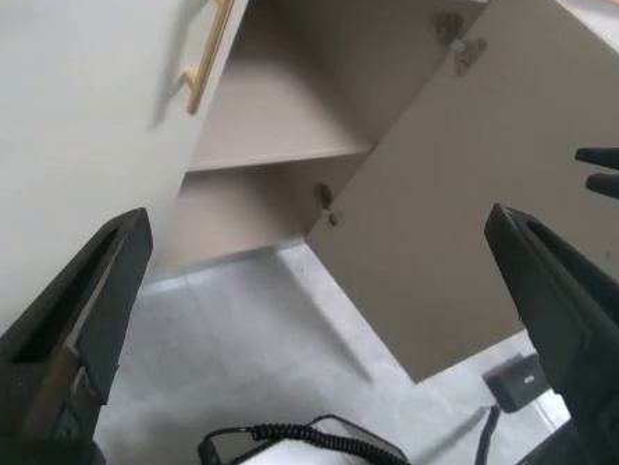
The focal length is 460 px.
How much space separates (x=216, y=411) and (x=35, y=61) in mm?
688

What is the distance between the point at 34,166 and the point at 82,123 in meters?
0.07

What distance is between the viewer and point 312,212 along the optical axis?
39.43 inches

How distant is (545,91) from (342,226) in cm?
44.7

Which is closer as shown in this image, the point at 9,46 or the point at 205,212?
the point at 9,46

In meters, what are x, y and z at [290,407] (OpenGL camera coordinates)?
(-0.042, -0.364, -0.927)

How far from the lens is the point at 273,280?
1.05 meters

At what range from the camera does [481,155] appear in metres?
0.69

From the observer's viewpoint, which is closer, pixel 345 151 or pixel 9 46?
pixel 9 46

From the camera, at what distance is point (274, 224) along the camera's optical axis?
102.0cm

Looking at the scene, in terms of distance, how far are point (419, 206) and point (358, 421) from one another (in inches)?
19.73

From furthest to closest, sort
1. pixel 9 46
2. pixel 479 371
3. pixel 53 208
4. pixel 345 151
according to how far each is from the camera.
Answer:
pixel 479 371 > pixel 345 151 > pixel 53 208 > pixel 9 46

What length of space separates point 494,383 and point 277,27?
103.6 centimetres

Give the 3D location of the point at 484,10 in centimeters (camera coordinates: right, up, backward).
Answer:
(24.6, 31.3, -64.7)

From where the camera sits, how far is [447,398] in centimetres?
113.9

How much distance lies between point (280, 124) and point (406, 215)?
275 mm

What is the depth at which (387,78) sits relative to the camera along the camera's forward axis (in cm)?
80.4

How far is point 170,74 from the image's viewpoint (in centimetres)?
45.0

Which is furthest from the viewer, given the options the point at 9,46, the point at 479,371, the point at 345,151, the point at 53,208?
the point at 479,371

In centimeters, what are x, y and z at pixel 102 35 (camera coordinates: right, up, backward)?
(-17.7, 16.8, -37.5)

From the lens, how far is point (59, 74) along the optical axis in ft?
1.27

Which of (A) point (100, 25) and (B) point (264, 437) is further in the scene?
(B) point (264, 437)

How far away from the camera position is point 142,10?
1.231 ft
